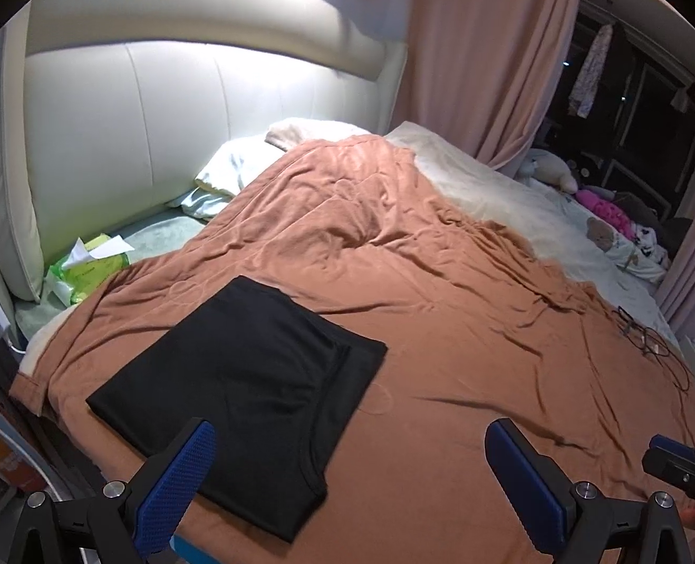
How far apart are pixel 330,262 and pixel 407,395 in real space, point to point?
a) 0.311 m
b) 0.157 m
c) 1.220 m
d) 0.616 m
a
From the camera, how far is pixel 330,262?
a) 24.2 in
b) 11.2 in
a
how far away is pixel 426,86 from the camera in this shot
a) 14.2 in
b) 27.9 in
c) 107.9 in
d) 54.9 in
d
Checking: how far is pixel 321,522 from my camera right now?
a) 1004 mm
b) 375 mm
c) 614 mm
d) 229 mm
d
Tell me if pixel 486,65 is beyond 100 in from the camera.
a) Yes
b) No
b
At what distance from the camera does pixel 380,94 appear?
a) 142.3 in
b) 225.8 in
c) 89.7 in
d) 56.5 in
d
